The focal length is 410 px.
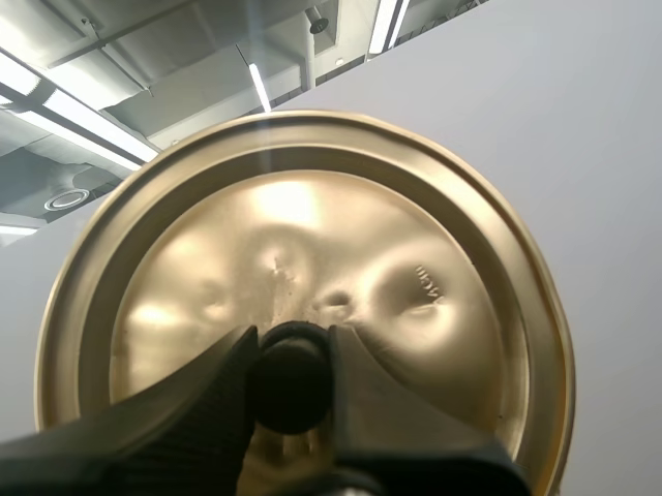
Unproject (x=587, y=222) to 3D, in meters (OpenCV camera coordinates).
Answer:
(0.203, -0.016, 0.324)

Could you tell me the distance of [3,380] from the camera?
0.904 ft

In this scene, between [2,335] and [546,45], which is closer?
[2,335]

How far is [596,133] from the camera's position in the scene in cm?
33.0

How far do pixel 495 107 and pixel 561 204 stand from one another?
3.79 inches

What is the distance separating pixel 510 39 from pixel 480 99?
6.2 cm

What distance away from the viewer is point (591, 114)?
33.2 cm

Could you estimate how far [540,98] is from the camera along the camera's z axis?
33.7 cm

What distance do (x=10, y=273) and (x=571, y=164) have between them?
0.437 metres

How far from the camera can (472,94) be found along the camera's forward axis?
1.116ft

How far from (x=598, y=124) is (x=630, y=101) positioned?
0.107 ft

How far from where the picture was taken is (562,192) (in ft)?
1.075

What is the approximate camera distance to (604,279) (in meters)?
0.319

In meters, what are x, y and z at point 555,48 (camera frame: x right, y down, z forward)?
(0.188, -0.166, 0.342)

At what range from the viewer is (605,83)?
334 mm

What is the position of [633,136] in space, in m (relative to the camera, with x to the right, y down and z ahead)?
(0.244, -0.086, 0.327)

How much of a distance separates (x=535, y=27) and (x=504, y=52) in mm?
36

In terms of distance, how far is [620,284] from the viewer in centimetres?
31.8

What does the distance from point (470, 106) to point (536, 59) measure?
7.2cm
